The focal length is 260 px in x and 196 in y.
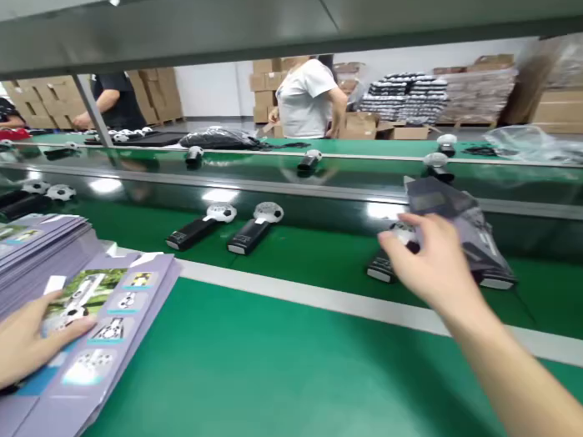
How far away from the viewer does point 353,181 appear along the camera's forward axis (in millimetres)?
1404

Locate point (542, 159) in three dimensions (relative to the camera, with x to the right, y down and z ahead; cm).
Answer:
(88.3, -28.6, 103.0)

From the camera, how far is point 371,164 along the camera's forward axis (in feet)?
3.694

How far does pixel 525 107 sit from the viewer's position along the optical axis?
212.31 inches

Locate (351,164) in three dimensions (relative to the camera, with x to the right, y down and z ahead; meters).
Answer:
(0.276, -0.339, 1.231)

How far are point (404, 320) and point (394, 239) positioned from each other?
0.466 feet

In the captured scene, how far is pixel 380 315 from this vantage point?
36.0cm

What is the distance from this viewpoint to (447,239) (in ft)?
0.973

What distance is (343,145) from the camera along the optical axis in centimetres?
144.9

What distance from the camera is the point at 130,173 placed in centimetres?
134.9

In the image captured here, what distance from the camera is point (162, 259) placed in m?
0.416

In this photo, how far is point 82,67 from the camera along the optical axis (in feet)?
3.262

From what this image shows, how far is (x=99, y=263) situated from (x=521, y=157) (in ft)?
4.511

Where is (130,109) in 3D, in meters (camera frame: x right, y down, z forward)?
(-1.211, -1.086, 1.708)
